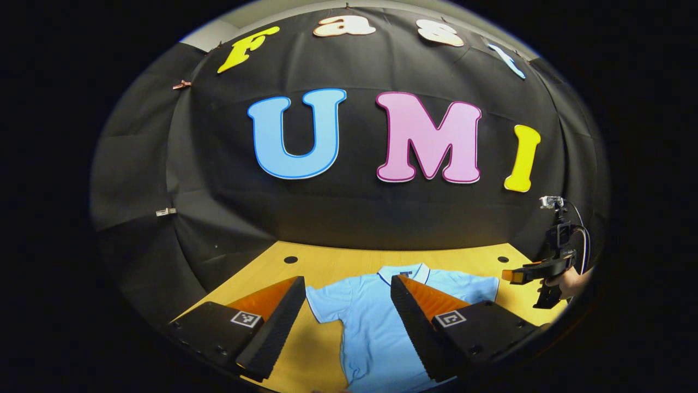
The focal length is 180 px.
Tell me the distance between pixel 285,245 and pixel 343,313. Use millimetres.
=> about 442 mm
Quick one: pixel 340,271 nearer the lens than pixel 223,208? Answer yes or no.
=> yes
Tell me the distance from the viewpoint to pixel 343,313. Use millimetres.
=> about 331 mm
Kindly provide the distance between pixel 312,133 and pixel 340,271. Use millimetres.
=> about 487 mm
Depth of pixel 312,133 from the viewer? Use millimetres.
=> about 475 mm
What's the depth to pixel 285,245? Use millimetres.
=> about 683 mm
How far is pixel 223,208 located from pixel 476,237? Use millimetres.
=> about 1051 mm
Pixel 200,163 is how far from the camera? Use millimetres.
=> about 532 mm
